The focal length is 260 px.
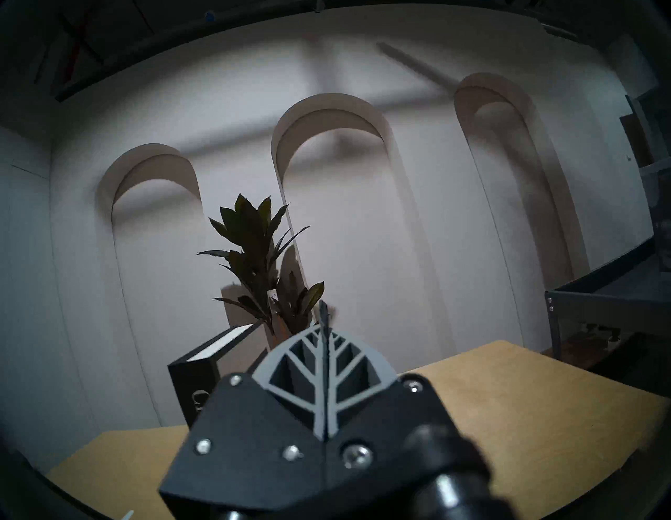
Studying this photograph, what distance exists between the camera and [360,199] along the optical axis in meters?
1.751

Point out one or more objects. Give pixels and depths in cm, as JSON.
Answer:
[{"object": "plant", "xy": [261, 269], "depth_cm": 133.2}]

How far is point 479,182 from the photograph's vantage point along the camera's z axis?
1586mm

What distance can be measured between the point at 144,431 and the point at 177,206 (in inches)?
58.61

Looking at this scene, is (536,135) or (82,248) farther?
(536,135)

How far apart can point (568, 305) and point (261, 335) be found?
23.73 inches

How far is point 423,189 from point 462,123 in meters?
0.786

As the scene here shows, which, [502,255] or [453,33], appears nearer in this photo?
[502,255]

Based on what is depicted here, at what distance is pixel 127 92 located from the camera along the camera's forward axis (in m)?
1.551

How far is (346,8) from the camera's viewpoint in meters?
1.657

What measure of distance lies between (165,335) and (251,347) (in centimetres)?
174.1

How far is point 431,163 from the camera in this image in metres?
1.585

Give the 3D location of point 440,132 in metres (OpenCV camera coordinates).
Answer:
(0.748, -0.840, 1.604)

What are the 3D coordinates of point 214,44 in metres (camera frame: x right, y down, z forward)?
(-0.840, -1.576, 1.600)

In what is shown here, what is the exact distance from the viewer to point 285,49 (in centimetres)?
161.2

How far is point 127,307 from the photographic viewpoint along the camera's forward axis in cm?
163.8

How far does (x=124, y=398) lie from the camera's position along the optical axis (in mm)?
1408

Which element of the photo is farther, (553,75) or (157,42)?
(553,75)
